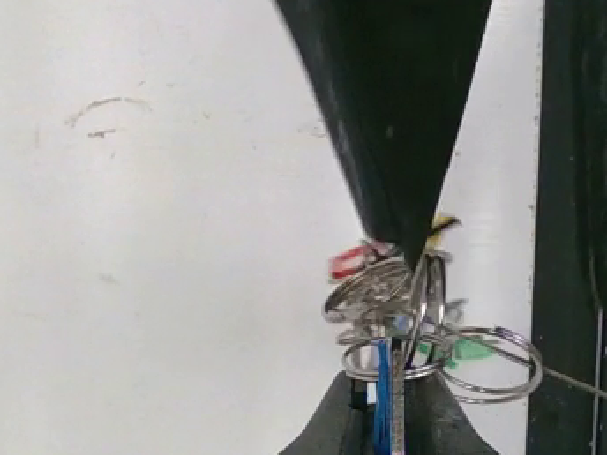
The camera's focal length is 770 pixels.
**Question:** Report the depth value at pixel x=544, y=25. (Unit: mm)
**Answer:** 388 millimeters.

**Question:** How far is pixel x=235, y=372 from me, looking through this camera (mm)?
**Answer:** 417 millimeters.

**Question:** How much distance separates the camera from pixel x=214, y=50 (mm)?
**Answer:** 423 millimeters.

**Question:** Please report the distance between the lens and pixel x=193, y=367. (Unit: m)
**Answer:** 0.421 meters.

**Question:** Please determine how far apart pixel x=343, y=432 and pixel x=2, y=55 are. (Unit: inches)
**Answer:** 15.7 inches.

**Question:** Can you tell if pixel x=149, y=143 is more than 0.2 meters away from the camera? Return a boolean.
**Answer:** True

